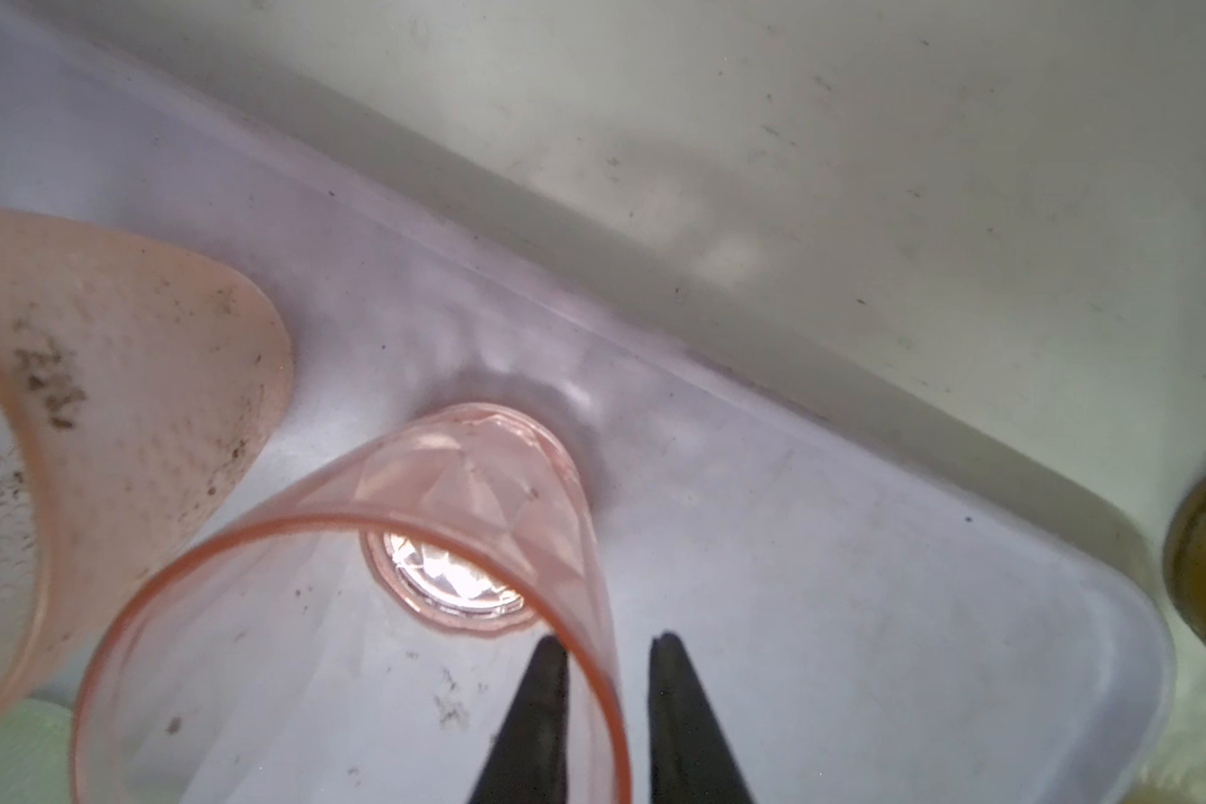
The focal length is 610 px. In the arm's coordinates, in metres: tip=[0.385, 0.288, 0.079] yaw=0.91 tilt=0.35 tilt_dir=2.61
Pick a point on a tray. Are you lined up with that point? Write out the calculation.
Tray: at (871, 631)
Going straight down, the gripper lands at: (603, 664)
Error right in the picture ≈ 0.067 m
Error up in the picture ≈ -0.034 m (measured parallel to the ground, though from here the point appears above the landing spot)
Picture right, in the arm's axes = (cos(yaw), sin(yaw)) = (cos(0.91), sin(0.91)) = (0.614, 0.790)
Picture up, in the arm's axes = (-sin(yaw), cos(yaw)) = (-0.790, 0.614)
Move = error right · picture right + error up · picture up = 0.067 · (0.614, 0.790) + (-0.034) · (-0.790, 0.614) = (0.068, 0.032) m
Target = tip + move = (0.385, 0.288) + (0.068, 0.032) = (0.453, 0.320) m
Distance to move = √(0.068² + 0.032²) = 0.075 m
Lined up (within 0.02 m)? 0.075 ≥ 0.02, so no
